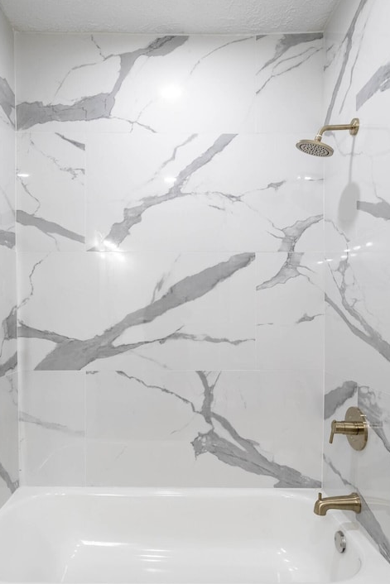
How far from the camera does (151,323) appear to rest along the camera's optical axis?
73.0 inches

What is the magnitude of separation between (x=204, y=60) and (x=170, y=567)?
2.04m

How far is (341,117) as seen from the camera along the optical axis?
1.73 m

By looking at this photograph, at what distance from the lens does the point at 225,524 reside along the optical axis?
1.79m

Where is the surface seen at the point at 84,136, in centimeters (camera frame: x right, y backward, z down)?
(-46, -186, -64)

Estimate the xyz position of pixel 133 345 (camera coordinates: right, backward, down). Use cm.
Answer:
(-26, -185, 22)

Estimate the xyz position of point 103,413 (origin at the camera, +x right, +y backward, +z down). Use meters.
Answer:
(-0.38, -1.83, 0.51)

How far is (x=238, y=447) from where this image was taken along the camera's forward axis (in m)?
1.85

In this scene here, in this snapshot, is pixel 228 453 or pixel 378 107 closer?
pixel 378 107

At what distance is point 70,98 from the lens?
186cm

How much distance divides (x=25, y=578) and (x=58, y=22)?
82.3 inches

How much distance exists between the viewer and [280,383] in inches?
73.7

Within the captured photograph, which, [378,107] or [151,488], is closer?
[378,107]

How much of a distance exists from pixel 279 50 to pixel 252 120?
308 millimetres

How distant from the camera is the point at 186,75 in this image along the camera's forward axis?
6.20ft

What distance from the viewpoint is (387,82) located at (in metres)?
1.36

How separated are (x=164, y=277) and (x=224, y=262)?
26cm

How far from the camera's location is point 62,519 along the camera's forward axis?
1760mm

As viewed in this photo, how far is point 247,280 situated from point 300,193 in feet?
1.38

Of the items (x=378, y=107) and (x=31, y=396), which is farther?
(x=31, y=396)

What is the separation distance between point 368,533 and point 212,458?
0.64 m
